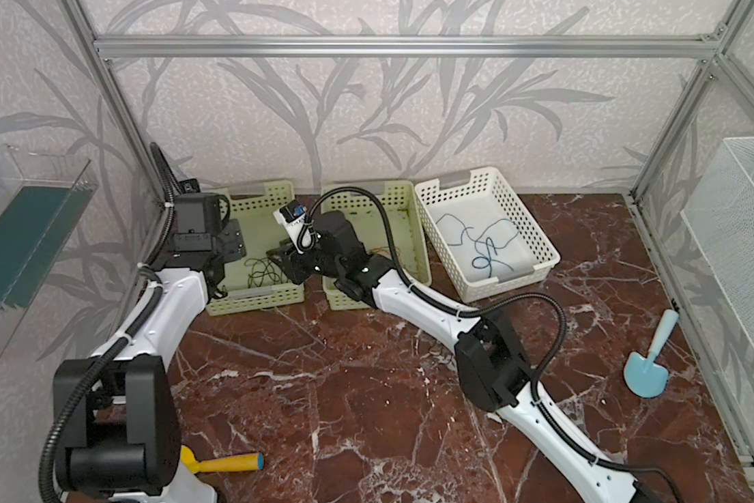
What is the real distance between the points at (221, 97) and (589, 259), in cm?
87.8
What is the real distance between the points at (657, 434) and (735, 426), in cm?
17.5
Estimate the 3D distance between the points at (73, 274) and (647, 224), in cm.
127.3
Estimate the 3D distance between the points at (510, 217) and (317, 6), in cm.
60.7
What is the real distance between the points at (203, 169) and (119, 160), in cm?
18.7
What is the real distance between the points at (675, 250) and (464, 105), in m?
0.594
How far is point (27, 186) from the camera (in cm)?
81.7
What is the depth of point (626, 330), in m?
1.003
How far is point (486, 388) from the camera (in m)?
0.683
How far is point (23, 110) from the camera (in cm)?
80.4
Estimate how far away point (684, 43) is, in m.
0.966
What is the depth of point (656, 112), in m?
1.113
